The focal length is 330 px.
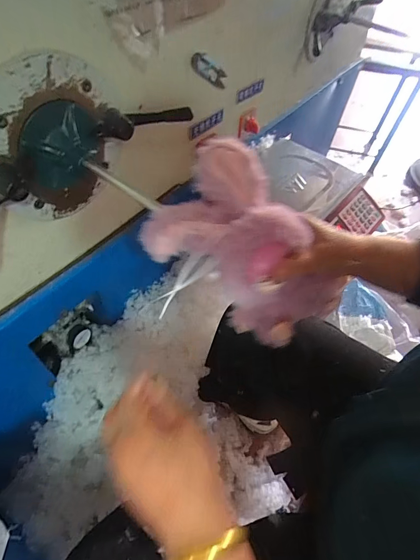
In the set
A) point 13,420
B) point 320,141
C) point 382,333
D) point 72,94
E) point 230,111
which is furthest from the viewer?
point 320,141

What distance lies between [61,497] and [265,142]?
0.923 metres

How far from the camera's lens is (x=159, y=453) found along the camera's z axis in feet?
0.824

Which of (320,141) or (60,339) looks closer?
(60,339)

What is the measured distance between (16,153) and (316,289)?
360 mm

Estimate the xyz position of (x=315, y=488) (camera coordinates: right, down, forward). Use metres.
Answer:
(0.120, 0.238, 0.375)

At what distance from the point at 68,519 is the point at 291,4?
3.799 ft

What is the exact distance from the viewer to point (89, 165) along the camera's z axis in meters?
0.388

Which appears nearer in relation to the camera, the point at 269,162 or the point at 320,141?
the point at 269,162

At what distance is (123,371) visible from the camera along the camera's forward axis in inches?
25.61

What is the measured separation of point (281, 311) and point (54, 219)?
334mm

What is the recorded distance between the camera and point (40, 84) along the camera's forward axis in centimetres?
34.1

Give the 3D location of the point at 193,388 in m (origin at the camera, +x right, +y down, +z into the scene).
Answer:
(-0.034, 0.215, 0.649)

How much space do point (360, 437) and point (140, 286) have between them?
1.761 ft

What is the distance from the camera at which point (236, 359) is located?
0.643 m

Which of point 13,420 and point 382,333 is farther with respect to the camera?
point 382,333

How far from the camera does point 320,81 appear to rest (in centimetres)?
100.9

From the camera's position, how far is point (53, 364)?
667 mm

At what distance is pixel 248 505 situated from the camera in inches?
30.38

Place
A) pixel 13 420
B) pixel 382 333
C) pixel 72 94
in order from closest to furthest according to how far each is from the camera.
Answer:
pixel 72 94
pixel 13 420
pixel 382 333

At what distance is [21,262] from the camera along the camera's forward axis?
1.522 ft

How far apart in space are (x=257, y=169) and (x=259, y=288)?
120 mm

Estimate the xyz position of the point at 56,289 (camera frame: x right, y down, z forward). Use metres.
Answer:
(-0.250, 0.015, 0.534)
